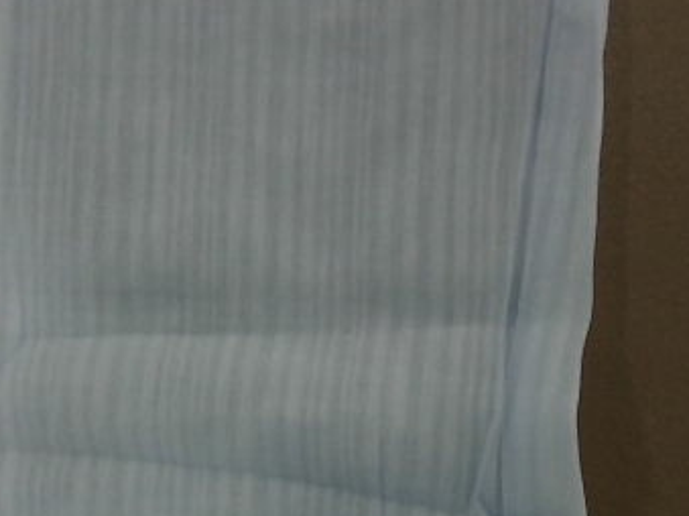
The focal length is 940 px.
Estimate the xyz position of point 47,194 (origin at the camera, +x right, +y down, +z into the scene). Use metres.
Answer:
(-0.067, -0.014, 0.215)

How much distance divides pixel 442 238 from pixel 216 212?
5.0cm

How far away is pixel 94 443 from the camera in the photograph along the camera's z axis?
0.692 feet

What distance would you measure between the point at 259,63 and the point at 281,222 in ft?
0.114

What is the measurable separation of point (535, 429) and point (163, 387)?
0.082 m

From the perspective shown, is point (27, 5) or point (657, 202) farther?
point (27, 5)

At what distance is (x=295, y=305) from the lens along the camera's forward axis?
206mm

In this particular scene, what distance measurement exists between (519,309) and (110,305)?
91 millimetres

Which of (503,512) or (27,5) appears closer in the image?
(503,512)

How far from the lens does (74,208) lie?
0.214 meters

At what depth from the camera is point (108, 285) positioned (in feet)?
0.696

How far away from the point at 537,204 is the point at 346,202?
4.1cm

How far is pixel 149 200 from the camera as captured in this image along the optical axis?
0.212 metres

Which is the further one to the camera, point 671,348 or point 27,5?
point 27,5

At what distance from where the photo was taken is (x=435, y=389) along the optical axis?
7.87 inches

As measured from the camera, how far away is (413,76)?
0.204m

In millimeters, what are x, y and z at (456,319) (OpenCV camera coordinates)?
(24, 13, 201)

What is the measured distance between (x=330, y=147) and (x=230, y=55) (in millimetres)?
30

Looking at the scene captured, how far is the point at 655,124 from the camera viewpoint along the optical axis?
7.78 inches

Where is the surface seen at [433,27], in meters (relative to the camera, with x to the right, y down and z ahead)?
(0.019, -0.049, 0.204)

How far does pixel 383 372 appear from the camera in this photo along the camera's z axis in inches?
7.96
